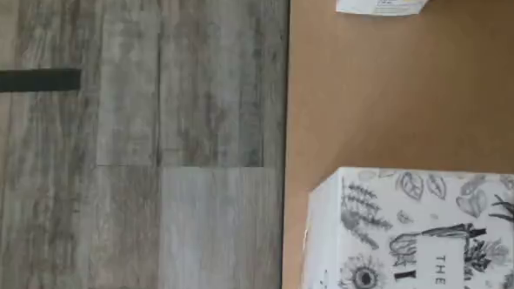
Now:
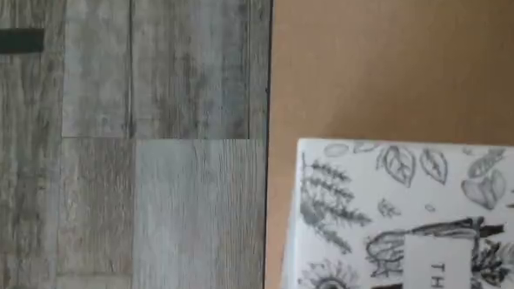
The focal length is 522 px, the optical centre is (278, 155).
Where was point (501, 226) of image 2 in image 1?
[484, 229]
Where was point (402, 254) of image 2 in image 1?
[415, 249]
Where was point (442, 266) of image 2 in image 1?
[443, 258]
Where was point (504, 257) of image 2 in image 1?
[487, 251]
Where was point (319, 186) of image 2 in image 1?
[355, 201]
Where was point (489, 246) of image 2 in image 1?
[476, 244]
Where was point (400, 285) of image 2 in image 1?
[414, 272]
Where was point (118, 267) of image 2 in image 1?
[145, 283]
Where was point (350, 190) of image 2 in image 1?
[377, 204]
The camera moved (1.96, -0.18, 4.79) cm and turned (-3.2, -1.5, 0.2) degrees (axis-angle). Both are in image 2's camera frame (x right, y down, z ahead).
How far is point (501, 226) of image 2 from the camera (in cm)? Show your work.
In image 1: (484, 229)
Lens distortion: small
Without the rotation = (484, 229) rotated by (3.2, 1.5, -0.2) degrees = (499, 199)
Shift in y = 199 - 226 = -27 px
Pixels from centre = 199 - 155 = 44 px
Depth = (focal length × move down - pixels from centre × move ahead) / shift = (522 × (-0.18) - 44 × 4.79) / (-27) = (-93.96 - 210.76) / (-27) = -304.72 / (-27) = 11.3 cm
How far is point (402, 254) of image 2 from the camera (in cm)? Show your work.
In image 1: (415, 249)
Lens distortion: small
Without the rotation = (415, 249) rotated by (3.2, 1.5, -0.2) degrees = (429, 219)
Shift in y = 219 - 254 = -35 px
Pixels from centre = 219 - 155 = 64 px
Depth = (focal length × move down - pixels from centre × move ahead) / shift = (522 × (-0.18) - 64 × 4.79) / (-35) = (-93.96 - 306.56) / (-35) = -400.52 / (-35) = 11.4 cm
